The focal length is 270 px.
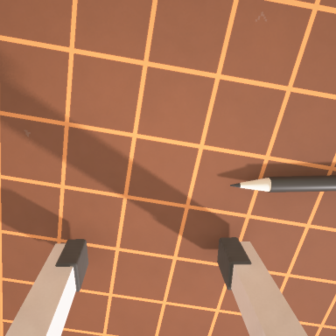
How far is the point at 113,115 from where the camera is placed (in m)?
0.117

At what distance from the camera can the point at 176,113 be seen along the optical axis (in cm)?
11.8

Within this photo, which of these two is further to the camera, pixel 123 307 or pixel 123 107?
pixel 123 307

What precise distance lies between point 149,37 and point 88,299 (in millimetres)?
138

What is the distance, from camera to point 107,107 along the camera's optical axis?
11.6cm

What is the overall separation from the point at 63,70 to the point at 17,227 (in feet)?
0.266

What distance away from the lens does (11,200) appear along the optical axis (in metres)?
0.128

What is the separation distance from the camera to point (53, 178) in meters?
0.125

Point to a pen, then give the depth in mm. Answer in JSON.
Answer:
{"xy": [311, 183], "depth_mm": 124}

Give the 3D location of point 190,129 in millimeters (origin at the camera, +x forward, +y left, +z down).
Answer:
(121, -10, -17)

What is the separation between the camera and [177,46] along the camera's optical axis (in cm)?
11.0

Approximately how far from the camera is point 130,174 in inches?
4.98

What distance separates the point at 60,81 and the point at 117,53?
1.05 inches

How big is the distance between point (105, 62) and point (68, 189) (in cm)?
6.1

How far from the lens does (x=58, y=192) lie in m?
0.128

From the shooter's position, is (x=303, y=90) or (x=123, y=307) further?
(x=123, y=307)

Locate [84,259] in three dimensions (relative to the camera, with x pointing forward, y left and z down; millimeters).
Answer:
(125, 39, 43)
